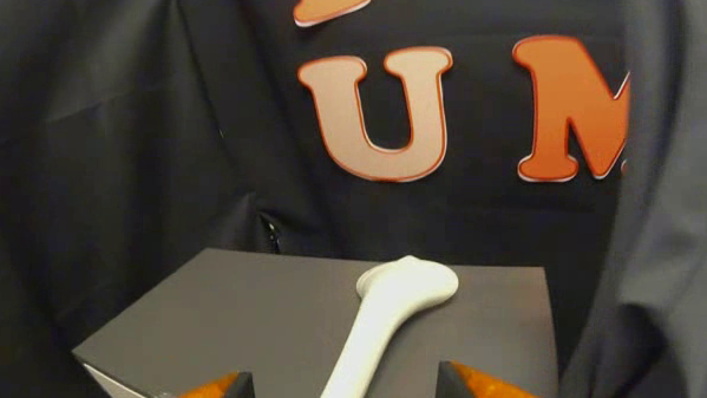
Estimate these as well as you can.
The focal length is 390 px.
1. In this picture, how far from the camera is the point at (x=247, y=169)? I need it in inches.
Approx. 39.8in
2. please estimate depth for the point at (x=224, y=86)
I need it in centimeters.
Approx. 92.2cm
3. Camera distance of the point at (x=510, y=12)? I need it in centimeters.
Approx. 63.7cm
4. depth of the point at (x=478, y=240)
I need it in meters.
Approx. 0.871m
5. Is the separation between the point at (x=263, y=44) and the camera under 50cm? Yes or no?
No
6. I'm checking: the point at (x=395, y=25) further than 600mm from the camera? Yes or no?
Yes
